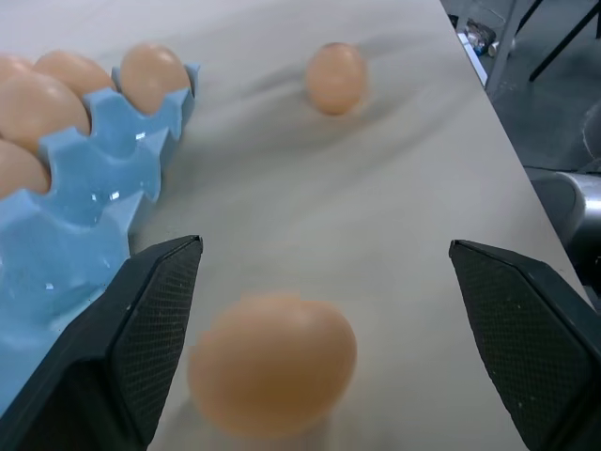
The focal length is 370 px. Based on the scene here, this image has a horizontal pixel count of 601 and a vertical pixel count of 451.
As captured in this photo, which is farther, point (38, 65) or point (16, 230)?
point (38, 65)

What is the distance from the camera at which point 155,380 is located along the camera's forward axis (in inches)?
2.75

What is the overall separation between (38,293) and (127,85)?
145 mm

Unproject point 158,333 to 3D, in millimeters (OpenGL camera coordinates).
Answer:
(-27, -21, -71)

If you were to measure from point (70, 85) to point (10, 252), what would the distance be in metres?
0.13

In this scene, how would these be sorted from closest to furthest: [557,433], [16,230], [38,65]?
[557,433] → [16,230] → [38,65]

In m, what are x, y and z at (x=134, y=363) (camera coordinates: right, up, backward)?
(-0.028, -0.023, -0.062)

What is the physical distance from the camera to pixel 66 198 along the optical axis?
0.580 ft

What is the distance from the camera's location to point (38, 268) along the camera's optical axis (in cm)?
15.1

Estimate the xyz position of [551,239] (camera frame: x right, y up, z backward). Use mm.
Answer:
(114, -6, -167)

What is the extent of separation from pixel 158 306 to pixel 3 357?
0.10 metres

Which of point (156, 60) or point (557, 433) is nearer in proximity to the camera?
point (557, 433)

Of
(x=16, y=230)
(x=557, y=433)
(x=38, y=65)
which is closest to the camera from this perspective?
(x=557, y=433)

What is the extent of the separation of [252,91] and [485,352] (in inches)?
9.90

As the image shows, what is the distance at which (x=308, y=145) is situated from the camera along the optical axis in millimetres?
231

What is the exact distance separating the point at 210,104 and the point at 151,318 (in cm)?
23.8

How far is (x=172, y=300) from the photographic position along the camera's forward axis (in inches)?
3.12

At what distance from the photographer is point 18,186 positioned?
0.552ft

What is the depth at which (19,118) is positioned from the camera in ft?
0.64

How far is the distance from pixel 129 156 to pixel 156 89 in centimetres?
5.4

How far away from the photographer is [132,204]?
0.17 metres

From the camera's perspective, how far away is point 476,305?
0.09m

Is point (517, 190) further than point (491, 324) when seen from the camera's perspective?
Yes
